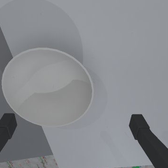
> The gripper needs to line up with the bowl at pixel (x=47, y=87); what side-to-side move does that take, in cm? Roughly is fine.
I'd say 5 cm left.
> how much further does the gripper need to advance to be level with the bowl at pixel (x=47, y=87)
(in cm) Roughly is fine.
13 cm from the fingertips.
